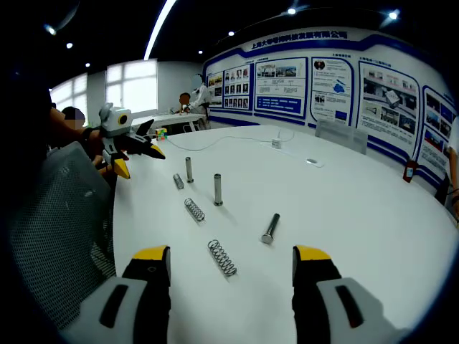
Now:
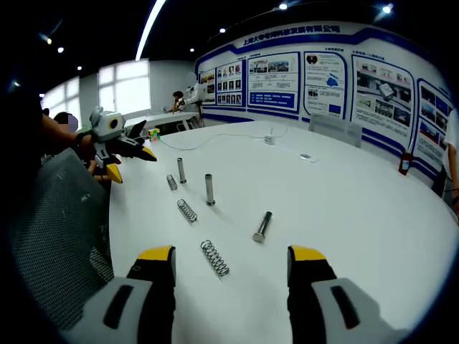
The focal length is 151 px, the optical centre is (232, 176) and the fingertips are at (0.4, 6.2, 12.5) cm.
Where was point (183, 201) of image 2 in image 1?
[191, 200]
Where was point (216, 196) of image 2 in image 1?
[223, 197]
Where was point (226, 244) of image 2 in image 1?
[233, 244]
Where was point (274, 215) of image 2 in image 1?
[281, 217]
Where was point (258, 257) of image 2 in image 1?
[265, 258]
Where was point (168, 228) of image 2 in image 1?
[173, 227]
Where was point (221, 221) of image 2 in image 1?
[228, 222]
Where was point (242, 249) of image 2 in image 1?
[250, 250]
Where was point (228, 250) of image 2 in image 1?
[235, 250]
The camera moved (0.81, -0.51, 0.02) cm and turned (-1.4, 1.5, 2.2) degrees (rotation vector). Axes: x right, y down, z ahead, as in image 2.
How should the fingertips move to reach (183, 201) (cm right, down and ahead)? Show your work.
Match in image 1: (191, 200)
Lens distortion: small
With the camera's turn undone = (191, 200) rotated by (1.4, -1.5, -2.2) degrees = (188, 198)
Parallax in x = 188 − 183 = 5 px, too small to triangulate
Estimated depth ≈ 26.1 cm
Right of the camera ≈ -8.7 cm
Down from the camera ≈ 4.5 cm
Offset = (right, down, depth) − fingertips = (-8.7, 4.5, 26.1) − (0.4, 6.2, 12.5) = (-9.1, -1.7, 13.6) cm
If I closed now, would that point be between the fingertips? no
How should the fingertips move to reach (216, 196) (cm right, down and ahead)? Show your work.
Match in image 1: (223, 197)
Lens distortion: small
With the camera's turn undone = (223, 197) rotated by (1.4, -1.5, -2.2) degrees = (220, 194)
Parallax in x = 220 − 216 = 4 px, too small to triangulate
Estimated depth ≈ 29.2 cm
Right of the camera = (x − centre x) × depth / focal length = (216 − 232) × 29.2 / 151 = -3.1 cm
Down from the camera = (y − centre y) × depth / focal length = (196 − 176) × 29.2 / 151 = 3.9 cm
Offset = (right, down, depth) − fingertips = (-3.1, 3.9, 29.2) − (0.4, 6.2, 12.5) = (-3.5, -2.3, 16.7) cm
If I closed now, would that point be between the fingertips? no
